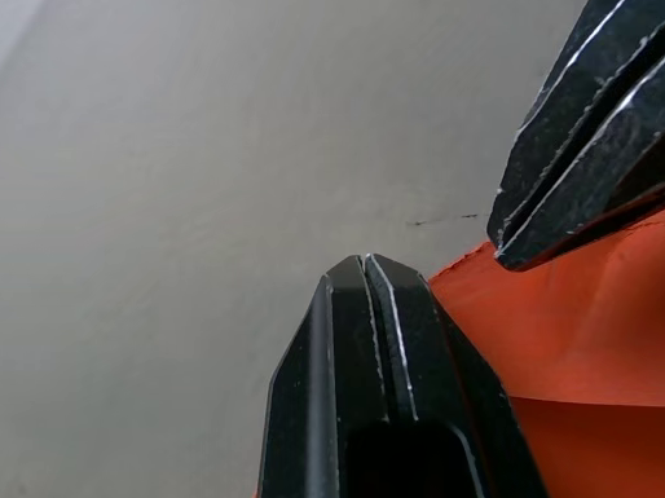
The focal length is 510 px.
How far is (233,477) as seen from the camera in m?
0.087

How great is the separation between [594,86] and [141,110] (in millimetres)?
106

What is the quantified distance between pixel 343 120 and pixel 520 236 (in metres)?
0.061

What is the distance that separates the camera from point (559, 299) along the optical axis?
9.3 cm

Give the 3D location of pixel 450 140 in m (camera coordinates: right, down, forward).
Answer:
(0.026, -0.024, 0.112)

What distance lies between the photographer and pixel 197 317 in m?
0.103

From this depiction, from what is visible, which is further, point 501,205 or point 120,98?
point 120,98

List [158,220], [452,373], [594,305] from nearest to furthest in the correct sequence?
[452,373], [594,305], [158,220]

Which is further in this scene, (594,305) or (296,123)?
(296,123)

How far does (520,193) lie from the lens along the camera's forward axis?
0.234 feet

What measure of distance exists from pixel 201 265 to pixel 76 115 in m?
0.060

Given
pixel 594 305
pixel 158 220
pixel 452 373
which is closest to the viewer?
pixel 452 373

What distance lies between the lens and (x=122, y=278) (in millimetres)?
110

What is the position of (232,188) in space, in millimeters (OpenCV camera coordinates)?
(-23, -14, 116)

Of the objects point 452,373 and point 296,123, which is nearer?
point 452,373

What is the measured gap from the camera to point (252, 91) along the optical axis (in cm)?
12.7

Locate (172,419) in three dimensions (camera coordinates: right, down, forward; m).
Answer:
(-0.029, 0.031, 0.094)

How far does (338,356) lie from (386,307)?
0.013 metres

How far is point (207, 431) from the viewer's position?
92 mm

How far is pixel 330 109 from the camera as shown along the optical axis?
0.396 feet

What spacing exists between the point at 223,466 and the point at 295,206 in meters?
0.053

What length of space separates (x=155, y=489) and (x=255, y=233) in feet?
0.170

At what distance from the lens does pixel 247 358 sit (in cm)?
9.7
